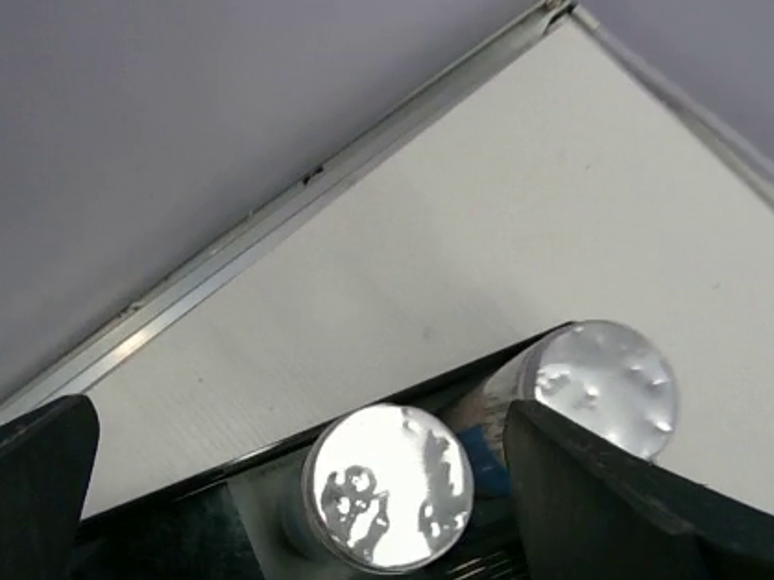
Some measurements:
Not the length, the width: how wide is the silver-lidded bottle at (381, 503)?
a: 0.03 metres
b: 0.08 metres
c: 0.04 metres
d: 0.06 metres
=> d
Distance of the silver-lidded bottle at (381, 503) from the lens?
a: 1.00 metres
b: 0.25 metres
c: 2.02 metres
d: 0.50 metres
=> b
